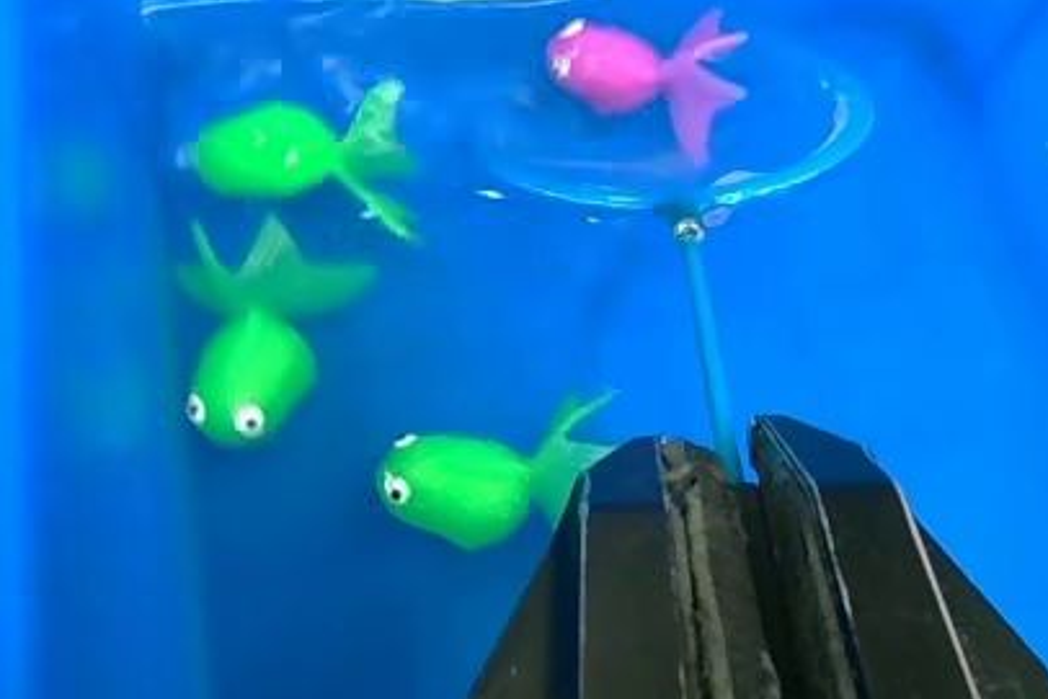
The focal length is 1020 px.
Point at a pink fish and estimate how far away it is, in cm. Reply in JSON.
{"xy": [605, 65], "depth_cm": 19.8}
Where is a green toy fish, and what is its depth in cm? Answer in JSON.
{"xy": [254, 375], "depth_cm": 16.0}
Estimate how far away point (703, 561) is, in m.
0.071
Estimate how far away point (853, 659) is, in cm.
6.2
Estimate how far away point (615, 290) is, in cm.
19.1
